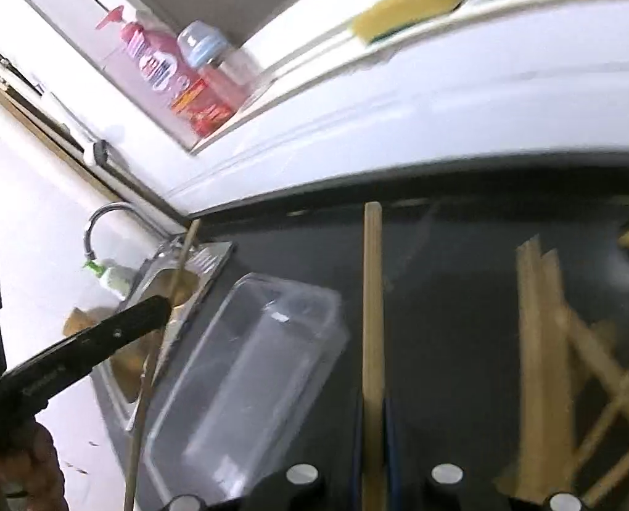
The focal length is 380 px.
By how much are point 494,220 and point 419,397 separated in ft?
0.563

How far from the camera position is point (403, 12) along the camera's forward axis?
0.245 metres

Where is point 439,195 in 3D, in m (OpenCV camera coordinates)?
(0.127, -0.064, 0.371)

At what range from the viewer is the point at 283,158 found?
0.498m

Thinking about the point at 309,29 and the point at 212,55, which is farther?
the point at 212,55

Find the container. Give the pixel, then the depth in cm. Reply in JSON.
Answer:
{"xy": [255, 379], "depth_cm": 40.9}

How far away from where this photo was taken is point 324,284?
432mm

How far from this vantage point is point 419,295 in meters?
0.323

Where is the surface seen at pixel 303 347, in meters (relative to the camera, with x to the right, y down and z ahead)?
(-0.013, 0.096, 0.385)

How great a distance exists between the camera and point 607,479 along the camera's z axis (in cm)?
13.3

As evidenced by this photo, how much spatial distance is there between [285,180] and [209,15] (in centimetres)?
28.1

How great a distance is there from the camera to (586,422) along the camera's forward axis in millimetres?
164

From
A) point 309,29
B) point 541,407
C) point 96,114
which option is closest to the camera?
point 541,407

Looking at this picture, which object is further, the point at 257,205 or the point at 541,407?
the point at 257,205

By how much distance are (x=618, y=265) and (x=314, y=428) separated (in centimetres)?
28.8

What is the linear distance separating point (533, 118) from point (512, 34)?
0.077 metres

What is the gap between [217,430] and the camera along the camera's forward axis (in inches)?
16.06

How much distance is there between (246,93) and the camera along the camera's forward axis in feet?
1.678
